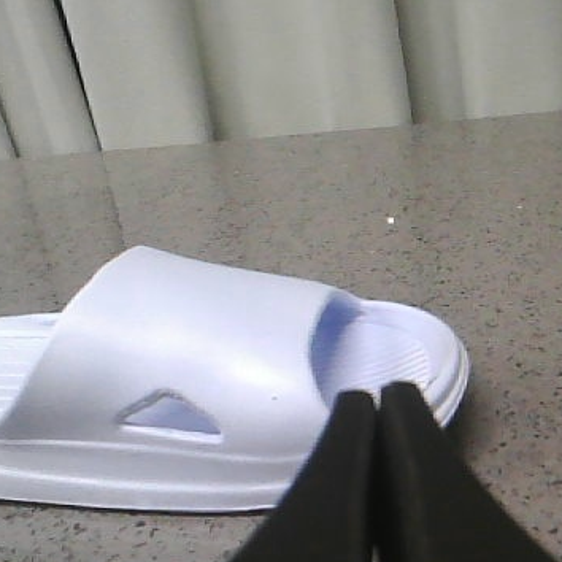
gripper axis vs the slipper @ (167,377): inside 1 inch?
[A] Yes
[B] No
[B] No
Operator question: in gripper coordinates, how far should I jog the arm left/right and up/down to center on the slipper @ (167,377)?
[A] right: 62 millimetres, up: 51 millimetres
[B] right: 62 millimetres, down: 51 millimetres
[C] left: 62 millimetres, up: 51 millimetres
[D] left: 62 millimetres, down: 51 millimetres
[D] left: 62 millimetres, down: 51 millimetres
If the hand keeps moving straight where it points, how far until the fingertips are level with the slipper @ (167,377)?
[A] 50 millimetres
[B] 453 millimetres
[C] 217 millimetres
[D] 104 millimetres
[D] 104 millimetres
